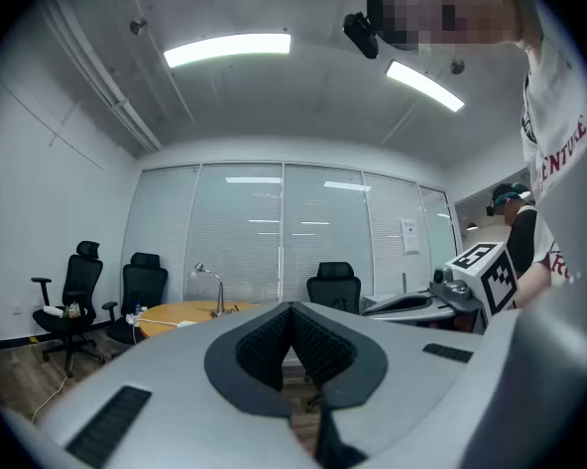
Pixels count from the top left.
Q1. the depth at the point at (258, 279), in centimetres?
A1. Close to 149.9cm.

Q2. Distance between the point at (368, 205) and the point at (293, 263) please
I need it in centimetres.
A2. Approximately 120.5cm.

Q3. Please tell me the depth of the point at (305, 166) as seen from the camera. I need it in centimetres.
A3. Estimated at 182.7cm.

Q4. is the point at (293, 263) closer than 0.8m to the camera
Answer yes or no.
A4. no

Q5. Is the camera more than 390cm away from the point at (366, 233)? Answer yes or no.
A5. no

